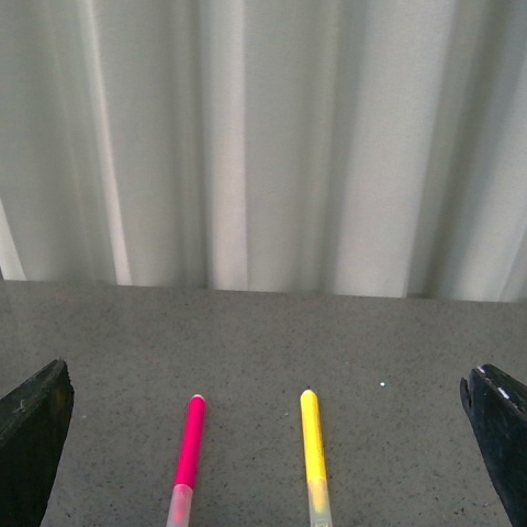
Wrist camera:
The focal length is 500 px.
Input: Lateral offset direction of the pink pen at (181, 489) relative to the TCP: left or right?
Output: Left.
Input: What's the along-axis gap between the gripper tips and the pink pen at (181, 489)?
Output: 13 cm.
